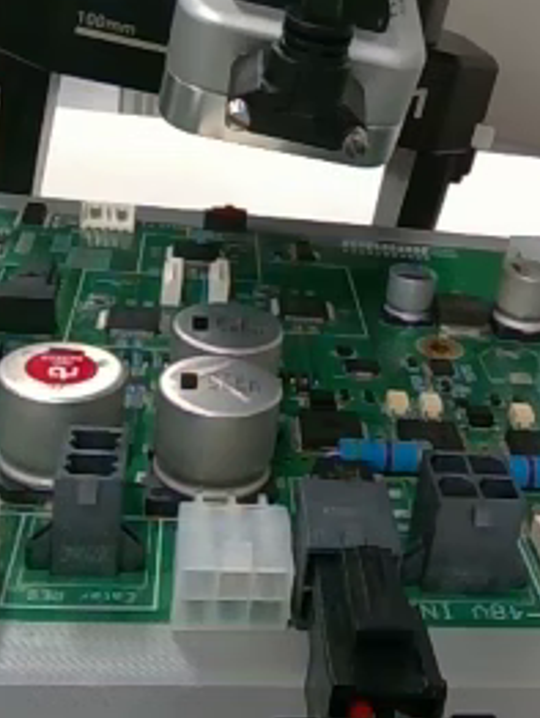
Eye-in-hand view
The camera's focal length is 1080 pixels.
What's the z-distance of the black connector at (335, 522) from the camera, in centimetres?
13.8 centimetres.

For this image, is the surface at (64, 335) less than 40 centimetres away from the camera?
Yes.

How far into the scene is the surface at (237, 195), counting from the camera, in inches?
27.4 inches.

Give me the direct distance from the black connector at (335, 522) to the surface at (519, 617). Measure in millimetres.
27 millimetres.

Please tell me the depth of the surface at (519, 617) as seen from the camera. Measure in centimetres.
13.8 centimetres.

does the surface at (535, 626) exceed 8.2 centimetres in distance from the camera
Yes.

